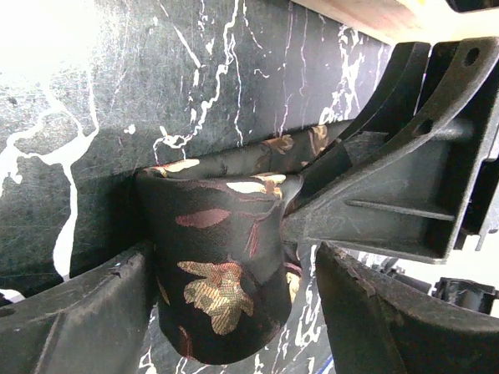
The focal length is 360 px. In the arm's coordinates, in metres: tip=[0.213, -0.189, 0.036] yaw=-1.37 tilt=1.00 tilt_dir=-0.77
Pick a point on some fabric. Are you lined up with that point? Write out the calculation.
Fabric: at (218, 196)
Going straight down, the gripper lands at: (234, 246)
Gap right in the picture ≈ -0.024 m
Gap up in the picture ≈ 0.032 m
Picture right, in the arm's axes = (cos(yaw), sin(yaw)) = (cos(-1.37), sin(-1.37)) = (0.199, -0.980)
Picture up, in the arm's axes = (-sin(yaw), cos(yaw)) = (0.980, 0.199)
Move = gap right × picture right + gap up × picture up = -0.024 × (0.199, -0.980) + 0.032 × (0.980, 0.199) = (0.027, 0.030) m
Target = tip + move = (0.213, -0.189) + (0.027, 0.030) = (0.240, -0.159) m
Length of the move = √(0.027² + 0.030²) = 0.040 m
Lined up (within 0.02 m)? 0.040 ≥ 0.02, so no
